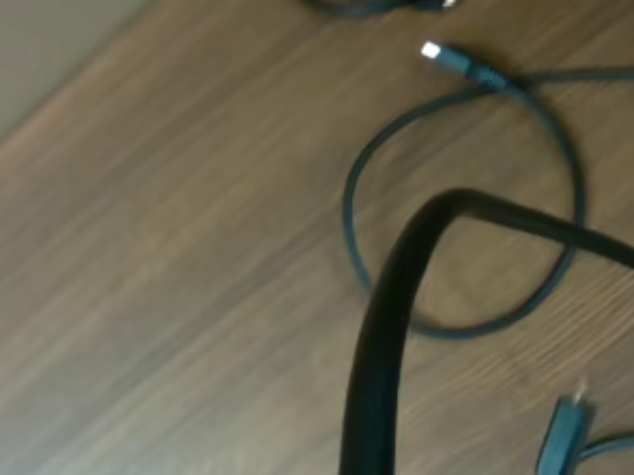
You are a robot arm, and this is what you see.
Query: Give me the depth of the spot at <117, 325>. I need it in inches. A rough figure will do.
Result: 18 in.
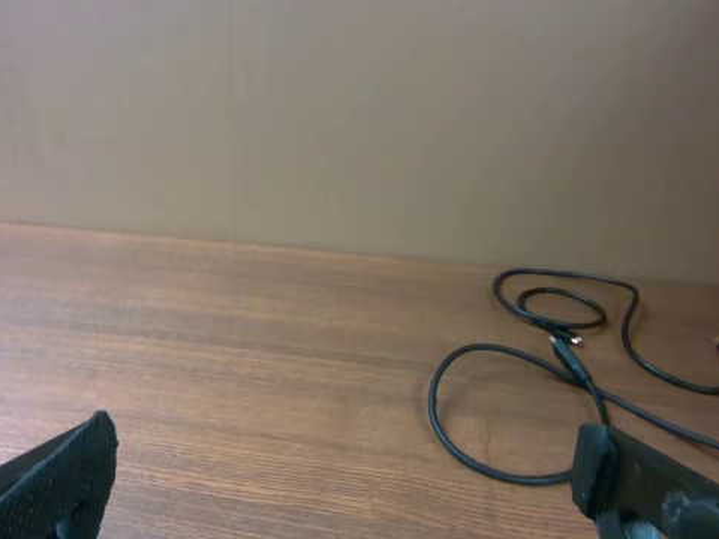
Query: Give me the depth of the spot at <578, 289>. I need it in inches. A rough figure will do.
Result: 23 in.
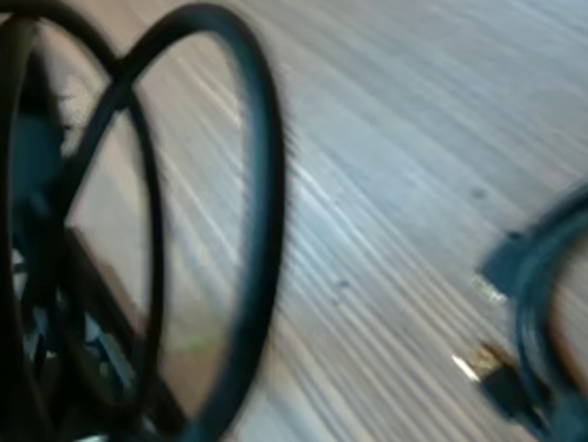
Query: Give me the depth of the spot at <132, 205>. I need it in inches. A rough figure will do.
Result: 20 in.
